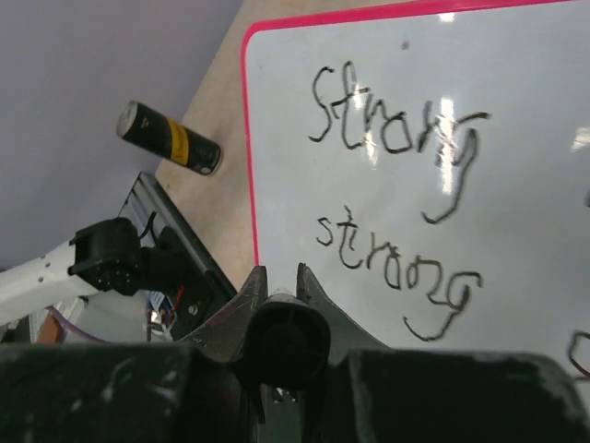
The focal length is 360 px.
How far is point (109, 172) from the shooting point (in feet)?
2.417

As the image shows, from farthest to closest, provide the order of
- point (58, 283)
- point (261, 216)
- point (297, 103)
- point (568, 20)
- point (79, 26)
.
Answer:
point (79, 26), point (58, 283), point (261, 216), point (297, 103), point (568, 20)

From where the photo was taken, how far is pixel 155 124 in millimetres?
486

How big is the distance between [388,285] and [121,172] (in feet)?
2.279

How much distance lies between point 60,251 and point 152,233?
18.4 cm

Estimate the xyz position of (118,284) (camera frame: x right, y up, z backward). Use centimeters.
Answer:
(-23.0, -7.8, -46.8)

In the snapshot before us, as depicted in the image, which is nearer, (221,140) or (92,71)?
(221,140)

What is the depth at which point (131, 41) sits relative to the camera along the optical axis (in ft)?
2.117

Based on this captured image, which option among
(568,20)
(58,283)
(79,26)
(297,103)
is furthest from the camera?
(79,26)

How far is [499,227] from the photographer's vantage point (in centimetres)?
15.1

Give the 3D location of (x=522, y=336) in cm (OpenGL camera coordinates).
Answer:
(10.0, -4.9, -15.7)

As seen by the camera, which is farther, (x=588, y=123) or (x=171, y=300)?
(x=171, y=300)

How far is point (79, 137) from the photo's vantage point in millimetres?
676

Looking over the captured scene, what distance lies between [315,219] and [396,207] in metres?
0.071

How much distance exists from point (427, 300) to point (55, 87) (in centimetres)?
70.1

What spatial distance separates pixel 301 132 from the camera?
235 millimetres

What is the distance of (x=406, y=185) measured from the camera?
183mm

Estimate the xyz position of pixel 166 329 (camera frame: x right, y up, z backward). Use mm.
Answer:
(-197, -160, -550)

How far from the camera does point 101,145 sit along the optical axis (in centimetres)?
70.4

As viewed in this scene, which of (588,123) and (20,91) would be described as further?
(20,91)

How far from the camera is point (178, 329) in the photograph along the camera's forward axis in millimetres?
523

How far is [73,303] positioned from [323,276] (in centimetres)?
79.1

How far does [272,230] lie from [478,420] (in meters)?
0.271
